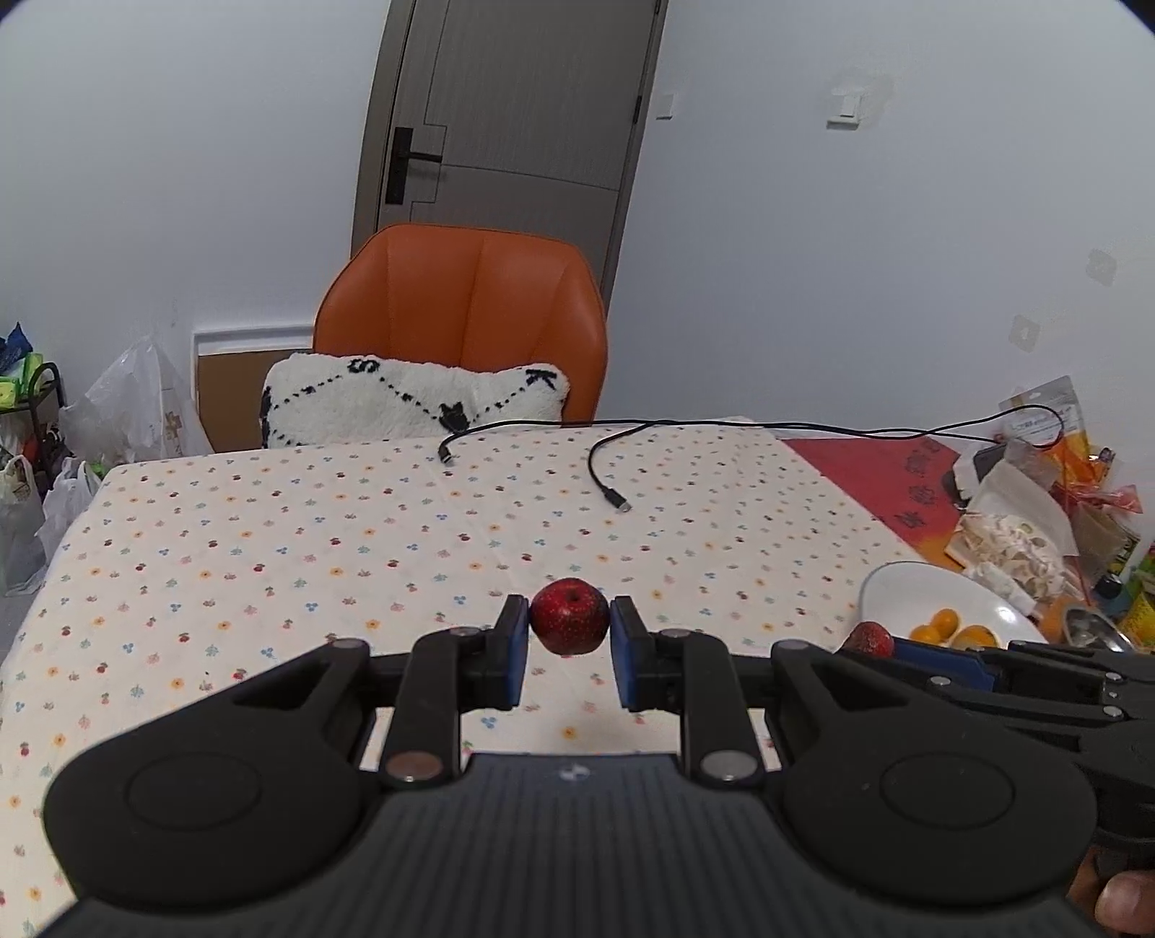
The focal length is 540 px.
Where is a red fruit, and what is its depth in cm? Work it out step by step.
Pixel: (569, 624)
Opposite edges: (569, 578), (569, 656)
Apparent size = 656 − 578 = 78 px
Real size ≈ 2.4 cm
Distance = focal length × real size ÷ apparent size = 540 × 2.4 ÷ 78 = 16.6 cm
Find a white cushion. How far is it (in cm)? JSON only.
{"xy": [412, 397], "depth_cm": 76.8}
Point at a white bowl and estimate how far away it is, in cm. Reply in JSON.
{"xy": [910, 584], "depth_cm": 34.9}
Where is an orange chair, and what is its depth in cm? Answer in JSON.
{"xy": [463, 303], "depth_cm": 86.2}
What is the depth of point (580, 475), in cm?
46.9
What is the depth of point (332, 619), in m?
0.276
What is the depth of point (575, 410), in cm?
84.0
